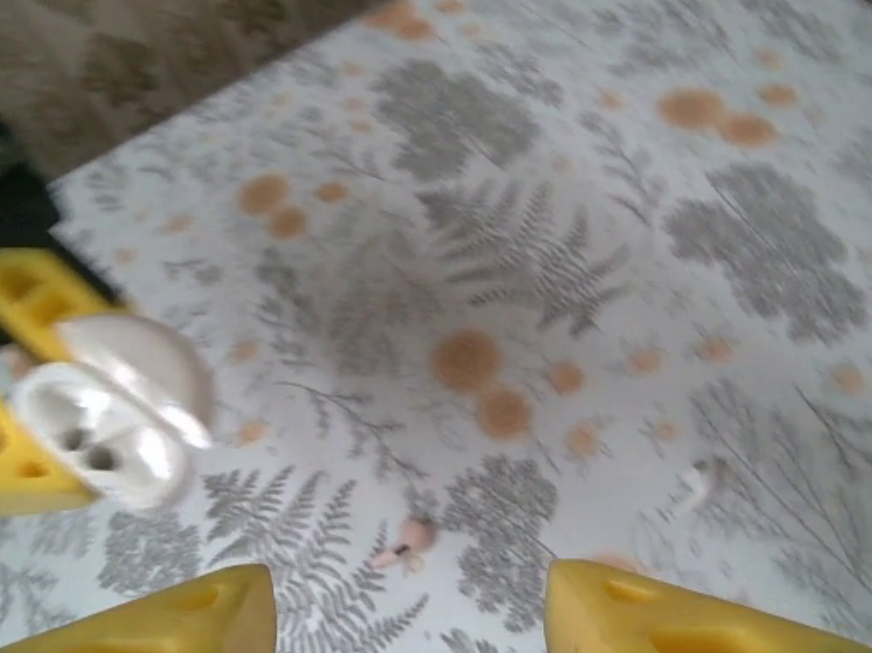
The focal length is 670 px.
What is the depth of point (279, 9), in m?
0.644
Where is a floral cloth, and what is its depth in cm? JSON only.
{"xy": [587, 222], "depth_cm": 41.8}
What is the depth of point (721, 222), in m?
0.396
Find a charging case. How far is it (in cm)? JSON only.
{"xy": [124, 411], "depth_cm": 16.8}
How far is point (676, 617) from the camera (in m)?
0.072
